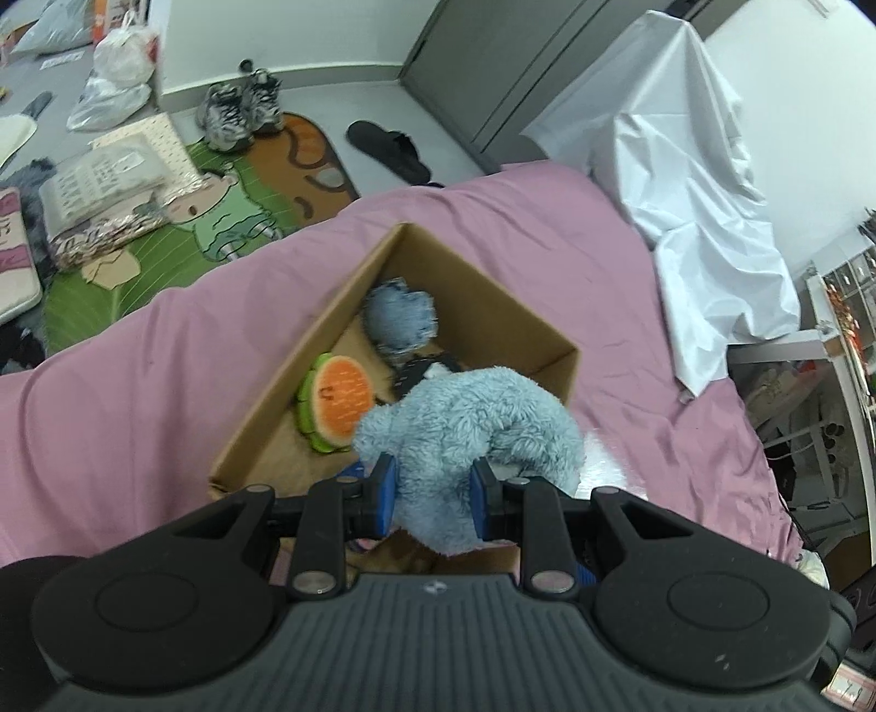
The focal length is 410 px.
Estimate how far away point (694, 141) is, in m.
0.610
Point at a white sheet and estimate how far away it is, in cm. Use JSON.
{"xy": [696, 181], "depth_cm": 64.0}
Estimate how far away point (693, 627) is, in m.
0.043
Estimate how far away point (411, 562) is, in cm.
26.3
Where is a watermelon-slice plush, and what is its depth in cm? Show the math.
Position in the image: (337, 403)
Edge pixels: (308, 442), (357, 361)
Size in pixels = √((357 − 308)² + (442 − 361)²) = 95 px
Physical size ≈ 6.4 cm
Distance = focal length × physical size / size in pixels = 410 × 6.4 / 95 = 27.6 cm
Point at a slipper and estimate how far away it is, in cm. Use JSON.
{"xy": [389, 151], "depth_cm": 106.4}
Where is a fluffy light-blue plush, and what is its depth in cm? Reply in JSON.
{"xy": [471, 417], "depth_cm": 14.8}
